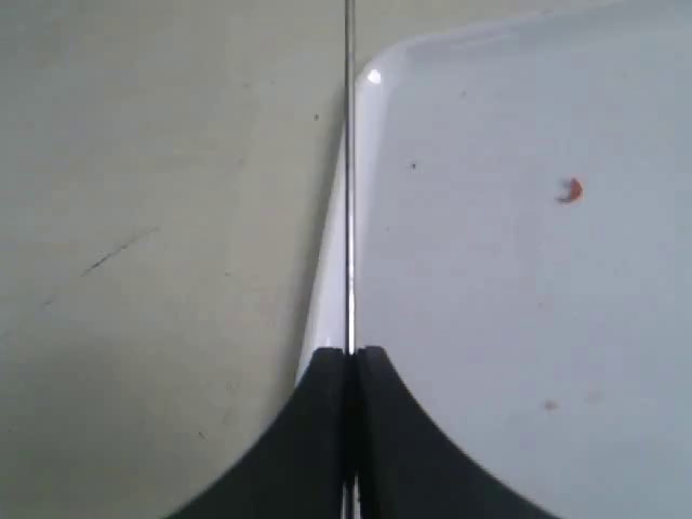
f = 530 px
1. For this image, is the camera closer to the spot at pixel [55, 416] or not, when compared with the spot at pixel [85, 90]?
Yep
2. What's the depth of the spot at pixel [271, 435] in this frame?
~8.1 centimeters
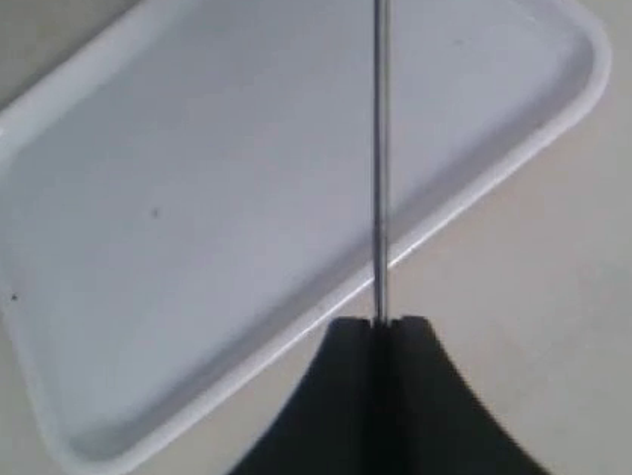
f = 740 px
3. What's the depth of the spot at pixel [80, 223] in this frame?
~34.2 centimeters
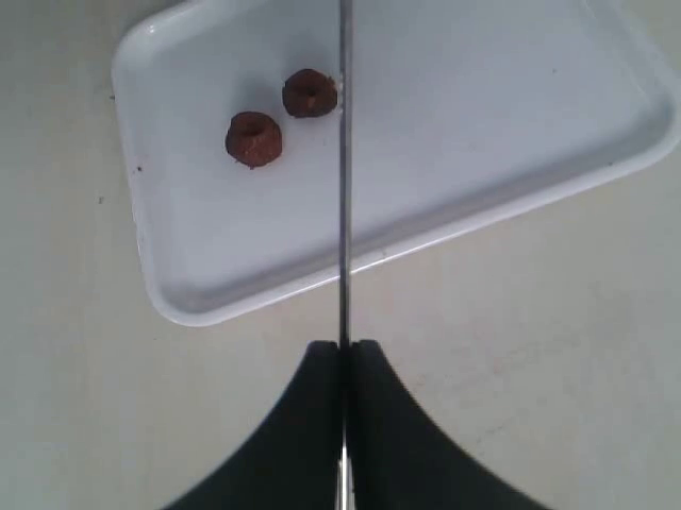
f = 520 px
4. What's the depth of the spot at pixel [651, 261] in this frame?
~21.9 centimeters
